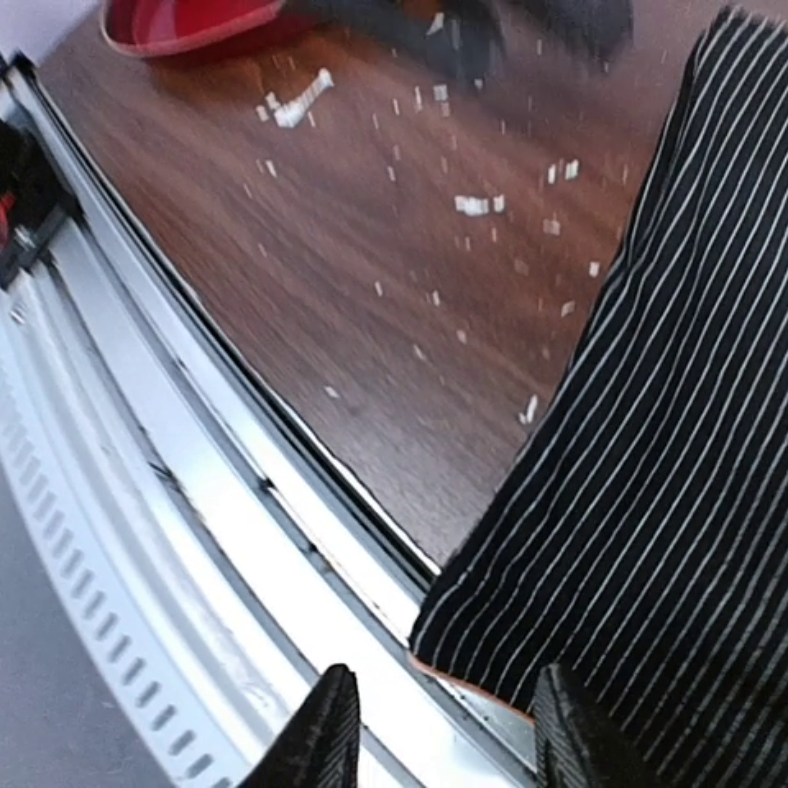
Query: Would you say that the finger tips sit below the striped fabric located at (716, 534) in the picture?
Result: Yes.
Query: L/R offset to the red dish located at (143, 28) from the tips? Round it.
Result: Left 0.20 meters.
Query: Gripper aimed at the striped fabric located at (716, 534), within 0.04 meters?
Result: No.
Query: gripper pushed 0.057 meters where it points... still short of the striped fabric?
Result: No.
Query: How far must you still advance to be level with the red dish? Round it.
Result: 0.30 meters.
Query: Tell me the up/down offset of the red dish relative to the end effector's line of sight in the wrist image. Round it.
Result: Up 0.20 meters.
